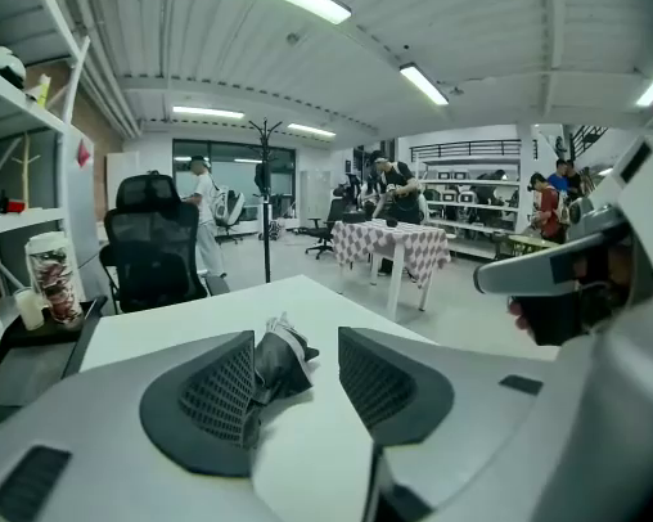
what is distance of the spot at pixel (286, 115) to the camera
335.8 centimeters.
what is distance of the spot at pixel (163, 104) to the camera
205.4 centimeters.
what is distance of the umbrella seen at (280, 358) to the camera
23.2 centimeters.
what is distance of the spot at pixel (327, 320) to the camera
41.4 centimeters.
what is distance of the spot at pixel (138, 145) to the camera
243.8 centimeters.
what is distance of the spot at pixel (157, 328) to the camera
30.8 centimeters.
